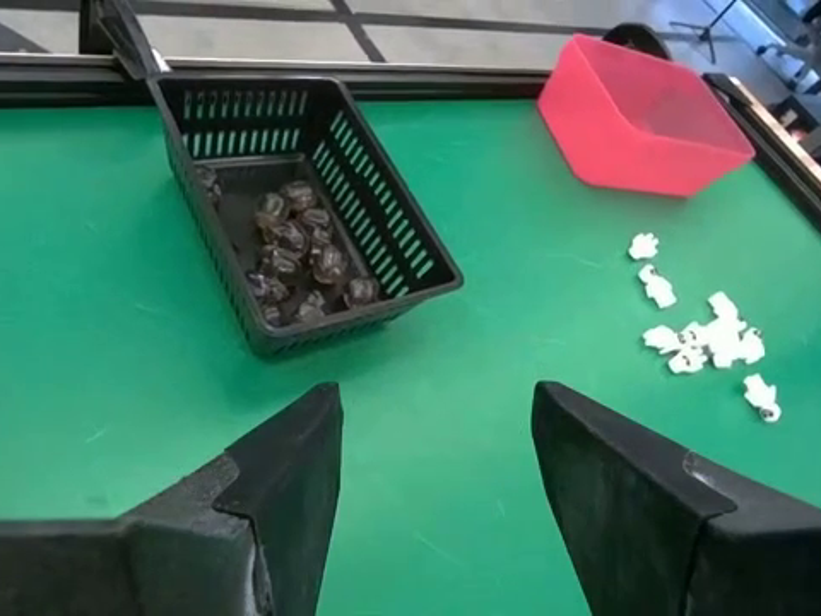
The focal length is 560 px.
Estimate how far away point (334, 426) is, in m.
0.092
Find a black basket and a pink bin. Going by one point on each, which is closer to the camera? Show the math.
Black basket: pixel (276, 130), depth ≈ 31.6 cm
Pink bin: pixel (649, 137), depth ≈ 42.7 cm
Depths: 31.6 < 42.7
Closer: black basket
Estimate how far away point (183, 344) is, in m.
0.258
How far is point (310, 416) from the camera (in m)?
0.089
